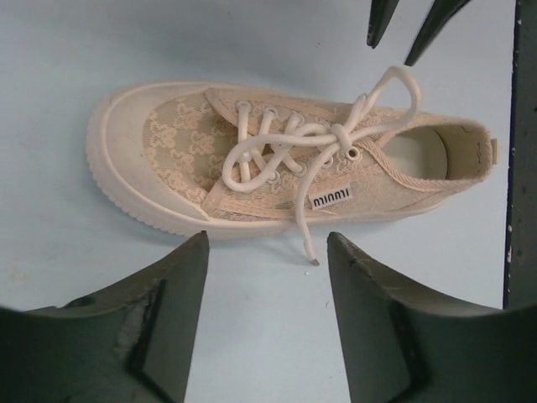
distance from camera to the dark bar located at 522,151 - 32 cm.
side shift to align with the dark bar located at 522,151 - Right 25 cm.
